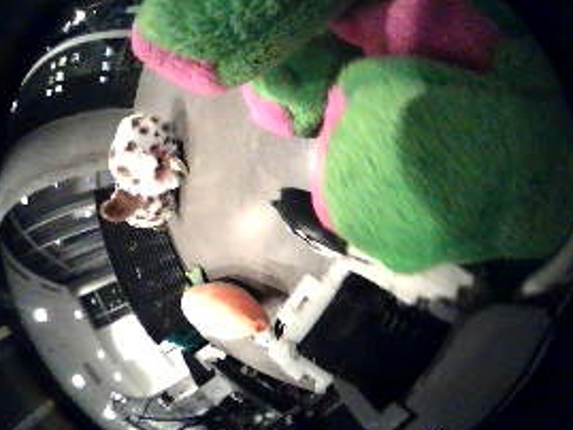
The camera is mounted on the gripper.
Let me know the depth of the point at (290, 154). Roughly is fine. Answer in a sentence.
The distance between the lens and the point at (290, 154) is 9cm.
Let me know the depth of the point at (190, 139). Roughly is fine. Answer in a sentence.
The distance between the lens and the point at (190, 139) is 15cm.
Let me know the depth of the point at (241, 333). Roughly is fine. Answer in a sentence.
The distance between the lens and the point at (241, 333) is 11cm.
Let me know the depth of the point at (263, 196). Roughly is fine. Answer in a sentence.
The distance between the lens and the point at (263, 196) is 11cm.
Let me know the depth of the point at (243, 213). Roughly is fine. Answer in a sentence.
The distance between the lens and the point at (243, 213) is 12cm.
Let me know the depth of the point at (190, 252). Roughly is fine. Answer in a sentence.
The distance between the lens and the point at (190, 252) is 24cm.
